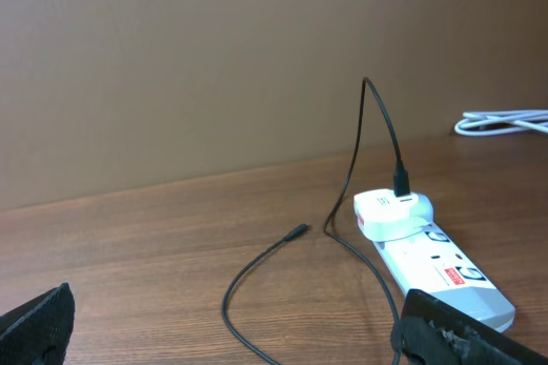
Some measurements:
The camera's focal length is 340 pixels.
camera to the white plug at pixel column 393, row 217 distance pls 329 millimeters
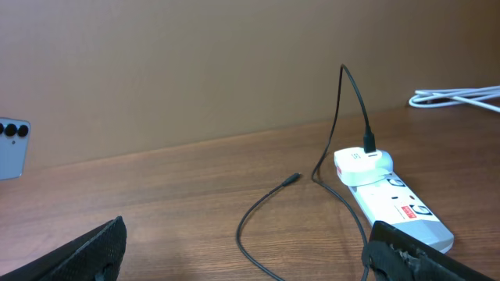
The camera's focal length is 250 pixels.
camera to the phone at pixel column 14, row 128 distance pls 280 millimeters
